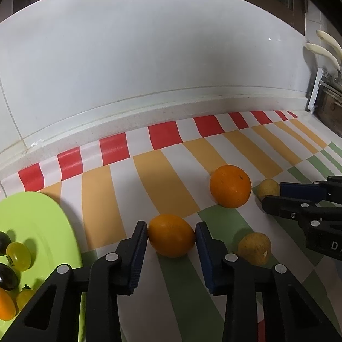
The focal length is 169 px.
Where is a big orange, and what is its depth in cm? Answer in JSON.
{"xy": [230, 186], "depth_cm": 13.7}
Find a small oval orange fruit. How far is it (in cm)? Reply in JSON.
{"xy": [172, 236], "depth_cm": 11.0}
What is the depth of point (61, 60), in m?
0.127
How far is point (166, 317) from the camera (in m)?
0.093
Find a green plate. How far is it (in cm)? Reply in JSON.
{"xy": [45, 216], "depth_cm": 13.2}
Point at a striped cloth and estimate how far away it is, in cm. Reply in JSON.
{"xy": [162, 175], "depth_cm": 18.9}
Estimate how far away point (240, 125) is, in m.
0.266
